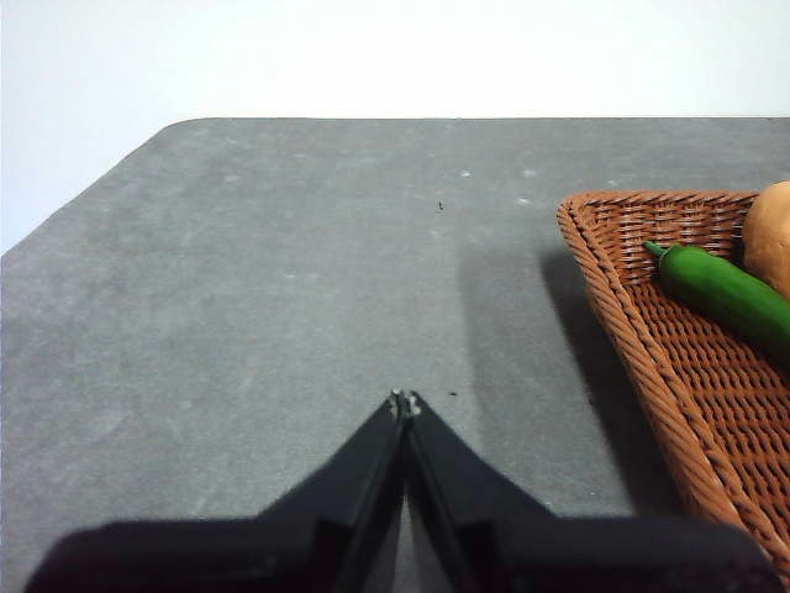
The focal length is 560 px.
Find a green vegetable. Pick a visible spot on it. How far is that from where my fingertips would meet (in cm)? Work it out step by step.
Where the fingertips would meet: pixel (408, 432), depth ≈ 12.3 cm
Green vegetable: pixel (711, 284), depth ≈ 32.5 cm
Ahead = object depth - fingertip depth = 32.5 - 12.3 = 20.2 cm
Right of the fingertips ≈ 17.6 cm
Down from the fingertips ≈ -3.7 cm
Distance = √(ahead² + right² + down²) = √(20.2² + 17.6² + (-3.7)²) = 27.0 cm
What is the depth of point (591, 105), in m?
0.722
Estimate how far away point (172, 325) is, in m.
0.351
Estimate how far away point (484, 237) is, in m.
0.450
